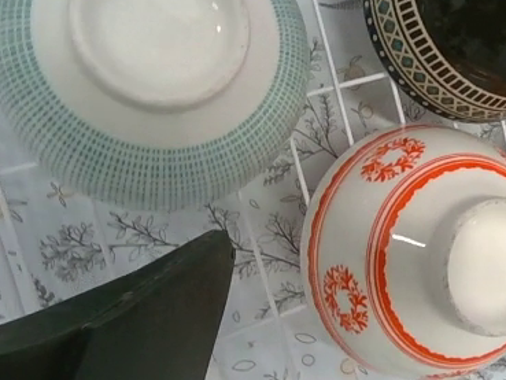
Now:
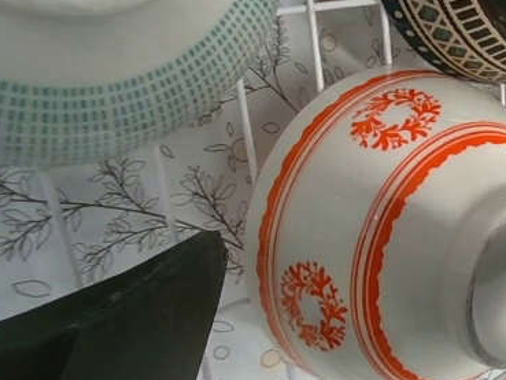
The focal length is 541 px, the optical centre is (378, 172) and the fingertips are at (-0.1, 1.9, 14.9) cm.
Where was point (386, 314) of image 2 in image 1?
[393, 298]
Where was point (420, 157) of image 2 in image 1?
[407, 182]
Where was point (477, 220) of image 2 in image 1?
[449, 221]
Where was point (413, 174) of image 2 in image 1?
[403, 195]
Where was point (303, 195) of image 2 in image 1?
[332, 220]
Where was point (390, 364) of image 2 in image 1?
[405, 339]
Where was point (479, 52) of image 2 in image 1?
[462, 98]
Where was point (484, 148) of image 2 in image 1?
[458, 172]
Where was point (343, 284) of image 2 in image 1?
[361, 278]
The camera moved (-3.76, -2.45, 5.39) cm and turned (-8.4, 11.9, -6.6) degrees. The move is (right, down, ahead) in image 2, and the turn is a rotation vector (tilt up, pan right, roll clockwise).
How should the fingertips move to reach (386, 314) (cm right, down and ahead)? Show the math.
Match in image 1: (393, 298)
Lens distortion: small
Corrected for the turn = (393, 298) rotated by (8.4, -11.9, 6.6) degrees = (270, 212)
Disparity in x = 270 - 386 = -116 px
Pixels from centre = 270 - 378 = -108 px
Depth = (focal length * move right - pixels from centre * move ahead) / disparity = (541 * (-3.76) - (-108) * 5.39) / (-116) = (-2034.16 - (-582.12)) / (-116) = -1452.04 / (-116) = 12.5 cm
Right of the camera = (x - centre x) * depth / focal length = (386 - 378) * 12.5 / 541 = 0.2 cm
Down from the camera = (y - centre y) * depth / focal length = (314 - 172) * 12.5 / 541 = 3.3 cm
From the fingertips = (right, down, depth) - fingertips = (0.2, 3.3, 12.5) - (-0.1, 1.9, 14.9) = (0.3, 1.4, -2.4) cm
Between the fingers? maybe
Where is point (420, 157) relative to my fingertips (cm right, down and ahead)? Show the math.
Match in image 1: (407, 182)
Lens distortion: small
Corrected for the turn = (407, 182) rotated by (8.4, -11.9, 6.6) degrees = (297, 99)
Disparity in x = 297 - 420 = -123 px
Pixels from centre = 297 - 378 = -81 px
Depth = (focal length * move right - pixels from centre * move ahead) / disparity = (541 * (-3.76) - (-81) * 5.39) / (-123) = (-2034.16 - (-436.59)) / (-123) = -1597.57 / (-123) = 13.0 cm
Right of the camera = (x - centre x) * depth / focal length = (420 - 378) * 13.0 / 541 = 1.0 cm
Down from the camera = (y - centre y) * depth / focal length = (157 - 172) * 13.0 / 541 = -0.4 cm
From the fingertips = (right, down, depth) - fingertips = (1.0, -0.4, 13.0) - (-0.1, 1.9, 14.9) = (1.1, -2.3, -1.9) cm
Between the fingers? no
